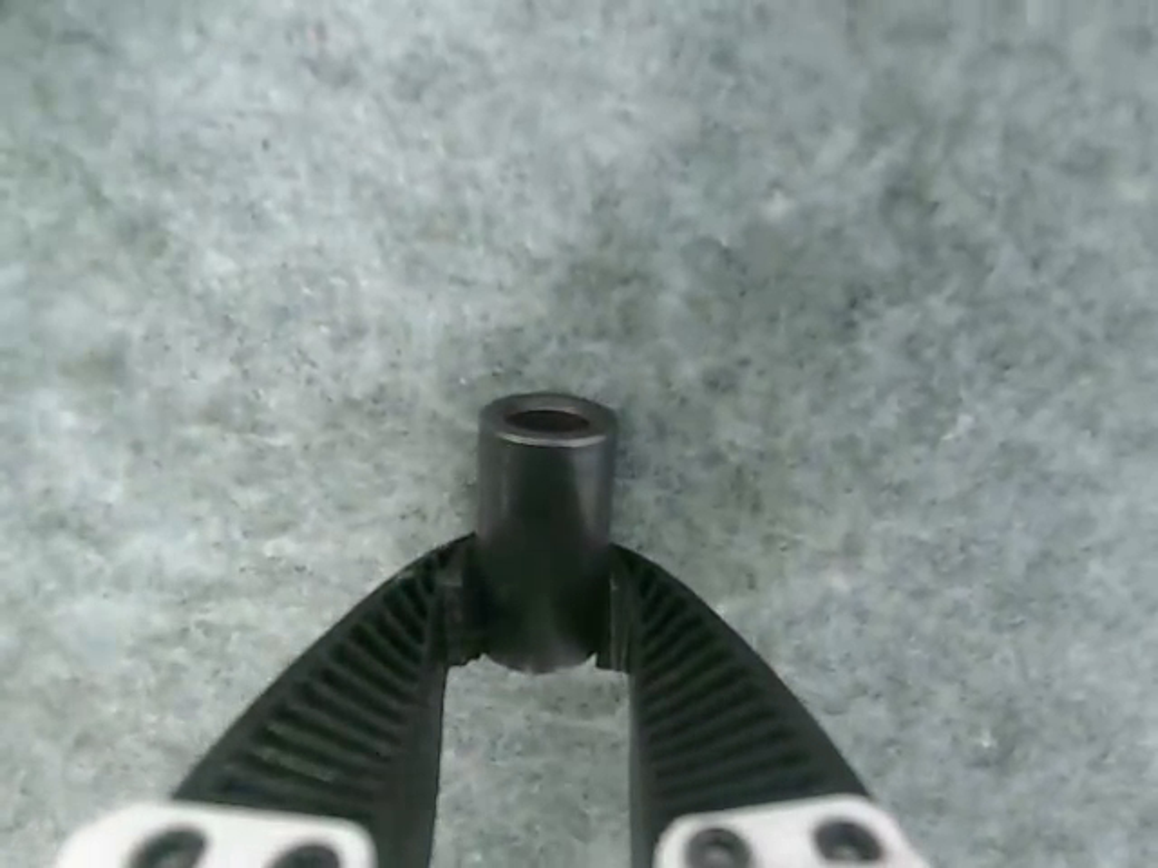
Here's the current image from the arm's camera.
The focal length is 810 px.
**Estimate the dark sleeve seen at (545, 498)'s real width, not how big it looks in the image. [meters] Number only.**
0.018

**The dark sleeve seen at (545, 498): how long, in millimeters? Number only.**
40

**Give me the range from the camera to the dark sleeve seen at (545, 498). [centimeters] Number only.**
10.7

